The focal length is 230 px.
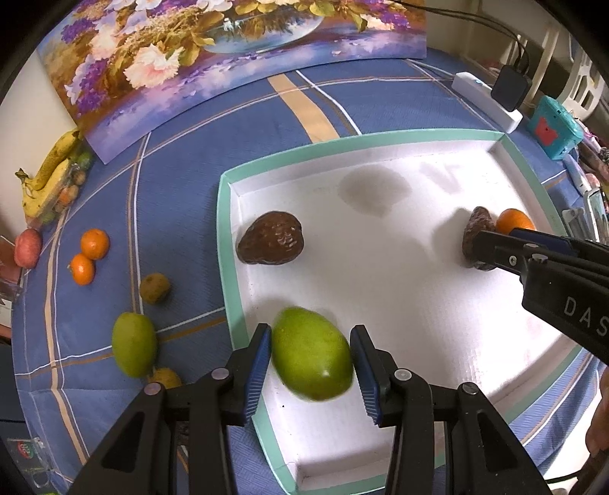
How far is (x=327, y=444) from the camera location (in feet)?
0.394

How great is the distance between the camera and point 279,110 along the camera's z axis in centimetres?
20.9

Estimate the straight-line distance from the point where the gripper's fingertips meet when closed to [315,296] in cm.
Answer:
2.6

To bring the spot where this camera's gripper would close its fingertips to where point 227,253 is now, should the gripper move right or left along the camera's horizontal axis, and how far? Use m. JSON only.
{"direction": "left", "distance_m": 0.051}

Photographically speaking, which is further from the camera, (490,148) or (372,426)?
(490,148)

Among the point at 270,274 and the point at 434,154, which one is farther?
the point at 434,154

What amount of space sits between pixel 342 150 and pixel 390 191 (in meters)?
0.049

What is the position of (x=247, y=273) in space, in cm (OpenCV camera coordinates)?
(-4.2, 0.4, 15.7)

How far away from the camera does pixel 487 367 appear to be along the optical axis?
12.1 centimetres

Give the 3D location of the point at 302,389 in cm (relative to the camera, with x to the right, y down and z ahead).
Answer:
(-0.2, 5.1, 8.9)

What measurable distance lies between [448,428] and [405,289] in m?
0.101

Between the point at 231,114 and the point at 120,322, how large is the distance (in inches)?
9.54

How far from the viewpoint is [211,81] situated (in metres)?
0.226

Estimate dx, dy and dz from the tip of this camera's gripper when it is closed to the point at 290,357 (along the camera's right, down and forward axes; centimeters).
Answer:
(-0.7, 0.2, -3.9)

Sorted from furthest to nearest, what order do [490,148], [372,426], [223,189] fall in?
[490,148]
[223,189]
[372,426]

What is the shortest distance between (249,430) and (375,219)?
0.176 m

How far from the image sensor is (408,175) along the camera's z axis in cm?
17.3

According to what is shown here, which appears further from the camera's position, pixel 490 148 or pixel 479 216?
pixel 490 148

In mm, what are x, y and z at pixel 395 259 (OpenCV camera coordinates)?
(60, -6, 153)

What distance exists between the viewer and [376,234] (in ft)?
0.524

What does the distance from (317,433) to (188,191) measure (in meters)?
0.222

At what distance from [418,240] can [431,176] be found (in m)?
0.067

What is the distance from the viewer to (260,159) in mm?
155

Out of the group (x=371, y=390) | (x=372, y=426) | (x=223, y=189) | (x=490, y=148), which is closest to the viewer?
(x=371, y=390)

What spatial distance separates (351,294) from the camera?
0.149 metres

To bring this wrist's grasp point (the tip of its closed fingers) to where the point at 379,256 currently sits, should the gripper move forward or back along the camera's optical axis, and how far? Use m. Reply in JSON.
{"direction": "forward", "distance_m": 0.024}

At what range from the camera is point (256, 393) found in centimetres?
7.8
